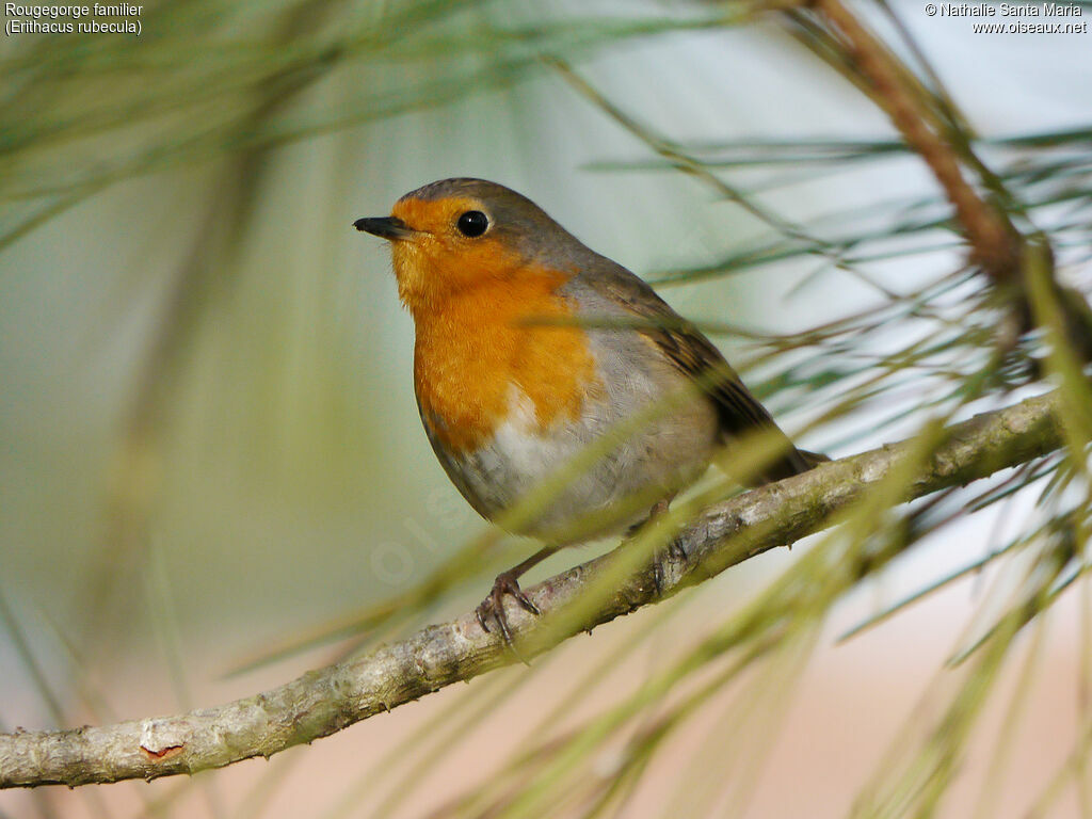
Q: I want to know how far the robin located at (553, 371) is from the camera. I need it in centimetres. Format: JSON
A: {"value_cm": 35.0}
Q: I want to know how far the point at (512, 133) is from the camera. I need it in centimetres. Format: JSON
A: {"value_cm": 28.9}
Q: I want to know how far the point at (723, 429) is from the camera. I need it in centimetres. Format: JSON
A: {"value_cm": 39.5}
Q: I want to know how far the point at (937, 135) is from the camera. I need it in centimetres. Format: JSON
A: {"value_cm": 23.4}
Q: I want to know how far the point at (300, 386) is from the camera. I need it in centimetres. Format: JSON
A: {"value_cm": 30.7}
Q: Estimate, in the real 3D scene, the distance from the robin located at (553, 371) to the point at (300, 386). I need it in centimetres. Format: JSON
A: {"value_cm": 6.3}
